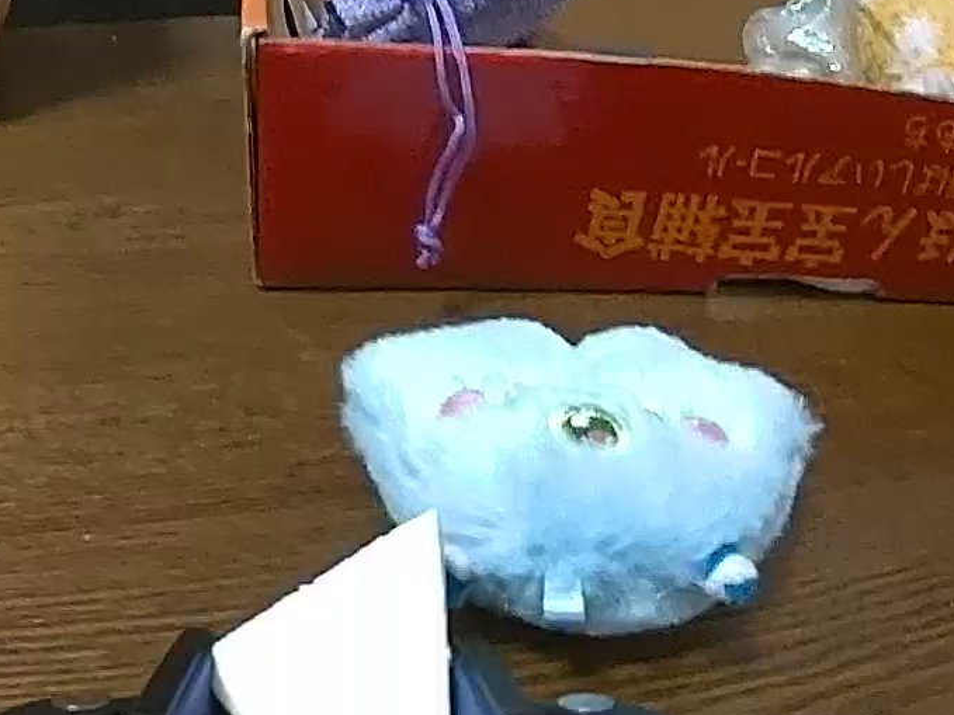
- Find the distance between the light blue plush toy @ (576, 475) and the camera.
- 168 millimeters.
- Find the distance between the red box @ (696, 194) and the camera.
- 270 millimeters.
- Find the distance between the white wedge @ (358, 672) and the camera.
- 139 millimeters.
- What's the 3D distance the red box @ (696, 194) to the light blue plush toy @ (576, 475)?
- 136 millimeters.
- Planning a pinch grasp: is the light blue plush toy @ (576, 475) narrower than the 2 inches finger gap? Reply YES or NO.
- NO.
